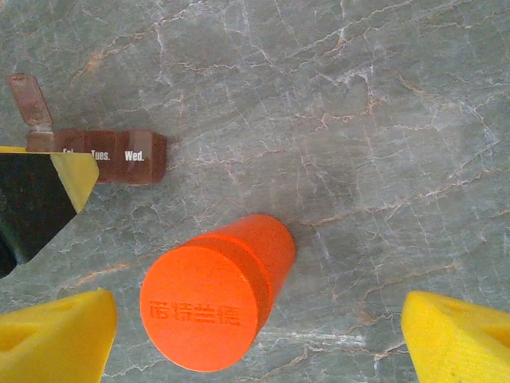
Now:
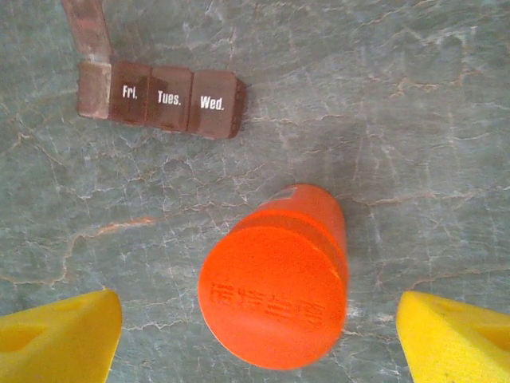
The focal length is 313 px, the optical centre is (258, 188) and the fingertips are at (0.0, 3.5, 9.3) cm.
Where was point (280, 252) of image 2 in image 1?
[199, 267]
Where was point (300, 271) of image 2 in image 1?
[217, 280]
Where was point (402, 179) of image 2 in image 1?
[338, 199]
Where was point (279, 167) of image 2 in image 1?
[232, 201]
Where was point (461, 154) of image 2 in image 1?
[383, 170]
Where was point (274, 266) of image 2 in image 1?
[196, 279]
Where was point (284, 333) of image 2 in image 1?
[212, 336]
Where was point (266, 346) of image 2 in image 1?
[200, 350]
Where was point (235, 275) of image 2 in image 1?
[167, 292]
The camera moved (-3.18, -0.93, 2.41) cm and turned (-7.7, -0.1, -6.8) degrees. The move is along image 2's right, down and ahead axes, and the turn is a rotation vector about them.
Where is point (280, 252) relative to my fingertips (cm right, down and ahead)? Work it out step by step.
Match in image 1: (199, 267)
Lens distortion: small
Corrected for the turn = (199, 267) rotated by (7.7, 0.1, 6.8) degrees = (195, 216)
Parallax in x = 195 - 280 = -85 px
Pixels from centre = 195 - 258 = -63 px
Depth = (focal length * move right - pixels from centre * move ahead) / parallax = (313 * (-3.18) - (-63) * 2.41) / (-85) = (-995.34 - (-151.83)) / (-85) = -843.51 / (-85) = 9.9 cm
Right of the camera = (x - centre x) * depth / focal length = (280 - 258) * 9.9 / 313 = 0.7 cm
Down from the camera = (y - centre y) * depth / focal length = (252 - 188) * 9.9 / 313 = 2.0 cm
Offset = (right, down, depth) - fingertips = (0.7, 2.0, 9.9) - (0.0, 3.5, 9.3) = (0.7, -1.5, 0.6) cm
Between the fingers? maybe
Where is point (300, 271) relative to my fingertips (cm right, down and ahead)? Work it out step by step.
Match in image 1: (217, 280)
Lens distortion: small
Corrected for the turn = (217, 280) rotated by (7.7, 0.1, 6.8) degrees = (211, 231)
Parallax in x = 211 - 300 = -89 px
Pixels from centre = 211 - 258 = -47 px
Depth = (focal length * move right - pixels from centre * move ahead) / parallax = (313 * (-3.18) - (-47) * 2.41) / (-89) = (-995.34 - (-113.27)) / (-89) = -882.07 / (-89) = 9.9 cm
Right of the camera = (x - centre x) * depth / focal length = (300 - 258) * 9.9 / 313 = 1.3 cm
Down from the camera = (y - centre y) * depth / focal length = (271 - 188) * 9.9 / 313 = 2.6 cm
Offset = (right, down, depth) - fingertips = (1.3, 2.6, 9.9) - (0.0, 3.5, 9.3) = (1.3, -0.9, 0.6) cm
Between the fingers? maybe
